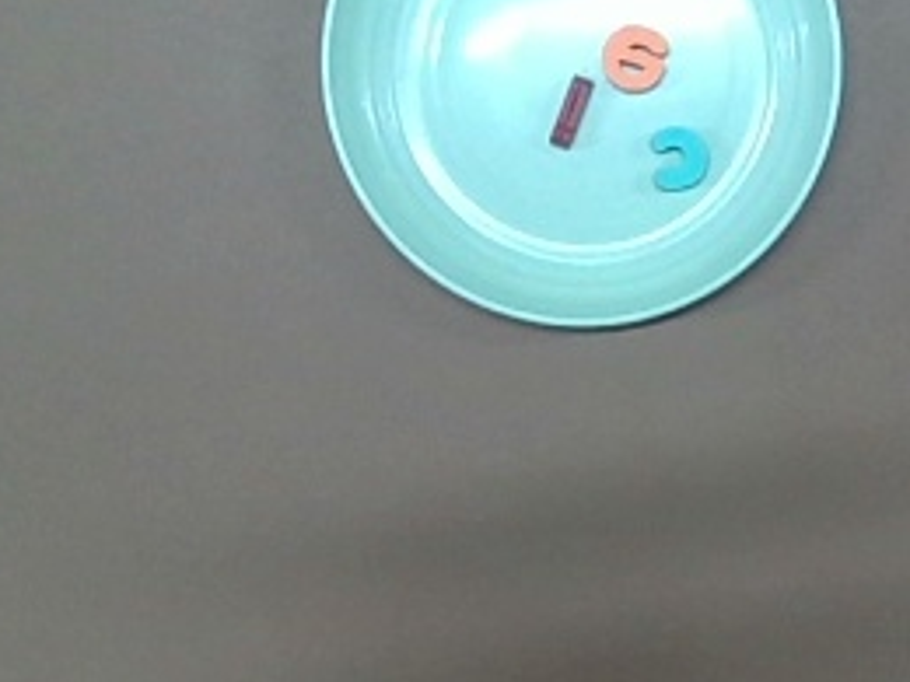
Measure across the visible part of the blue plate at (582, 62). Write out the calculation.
Physical size ~ 19.6 cm
Edges: (323, 62), (838, 62)
Apparent size = 838 - 323 = 515 px
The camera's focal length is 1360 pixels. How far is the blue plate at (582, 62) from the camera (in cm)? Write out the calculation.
Depth = focal length * physical size / apparent size = 1360 * 19.6 / 515 = 51.8 cm
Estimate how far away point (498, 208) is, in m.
0.538
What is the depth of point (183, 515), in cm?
56.4
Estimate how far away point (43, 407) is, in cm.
55.8
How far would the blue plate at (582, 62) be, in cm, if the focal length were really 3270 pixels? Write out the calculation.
Depth = focal length * physical size / apparent size = 3270 * 19.6 / 515 = 124.5 cm
